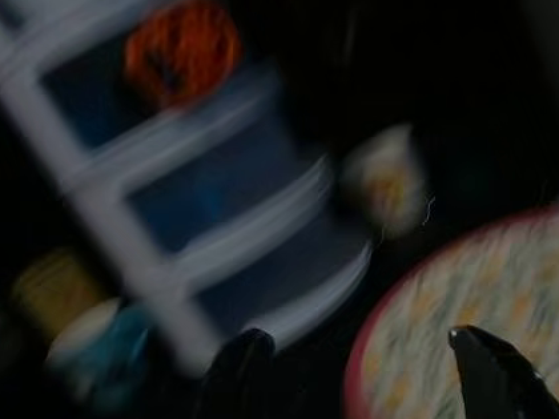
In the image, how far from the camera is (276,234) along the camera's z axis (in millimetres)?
506

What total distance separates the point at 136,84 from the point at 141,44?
31 mm

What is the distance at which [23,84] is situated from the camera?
437 millimetres

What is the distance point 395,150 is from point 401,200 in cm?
5.3

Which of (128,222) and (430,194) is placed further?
(430,194)

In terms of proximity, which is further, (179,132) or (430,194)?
(430,194)

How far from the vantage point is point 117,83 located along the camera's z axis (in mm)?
441

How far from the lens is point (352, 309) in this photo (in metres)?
0.492

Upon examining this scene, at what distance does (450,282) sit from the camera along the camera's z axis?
1.210ft

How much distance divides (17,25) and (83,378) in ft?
1.111

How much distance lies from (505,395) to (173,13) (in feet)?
1.355

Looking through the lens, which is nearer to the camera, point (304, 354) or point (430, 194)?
point (304, 354)

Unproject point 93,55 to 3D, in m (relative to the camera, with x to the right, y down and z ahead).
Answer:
(-0.141, -0.118, 0.430)

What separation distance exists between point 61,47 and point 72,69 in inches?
0.68

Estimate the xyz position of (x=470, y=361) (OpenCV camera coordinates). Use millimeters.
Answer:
(36, 28, 95)

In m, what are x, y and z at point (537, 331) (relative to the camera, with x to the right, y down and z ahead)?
(0.144, 0.068, 0.286)

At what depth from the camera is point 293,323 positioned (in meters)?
0.503

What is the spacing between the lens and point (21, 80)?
43.7cm

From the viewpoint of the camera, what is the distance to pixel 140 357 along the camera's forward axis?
0.568 m

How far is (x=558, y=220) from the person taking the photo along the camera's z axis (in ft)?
1.174

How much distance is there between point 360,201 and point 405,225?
5.6cm
